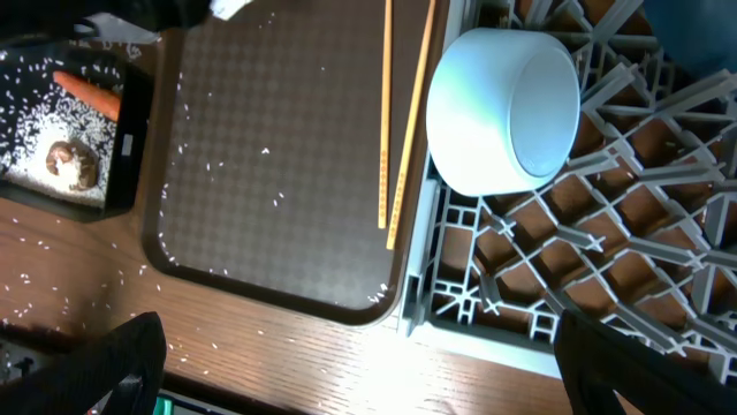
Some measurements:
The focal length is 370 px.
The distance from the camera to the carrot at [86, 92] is 41.8 centimeters.
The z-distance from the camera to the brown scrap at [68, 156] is 42.6 centimeters.
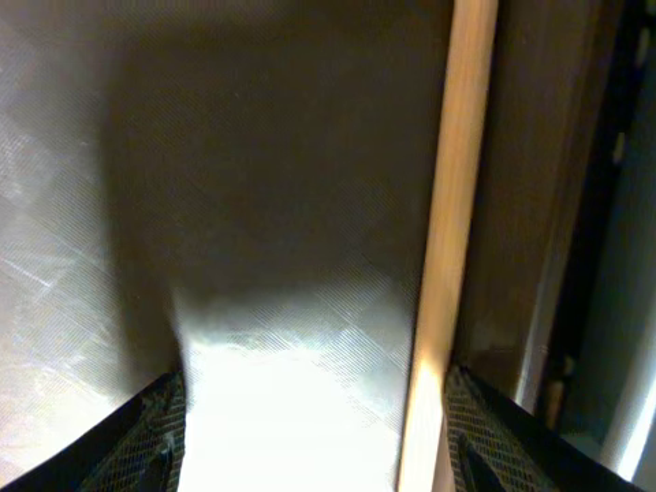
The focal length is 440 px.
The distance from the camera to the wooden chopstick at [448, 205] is 8.4 centimeters.
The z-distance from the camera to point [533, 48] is 7.5 centimeters.
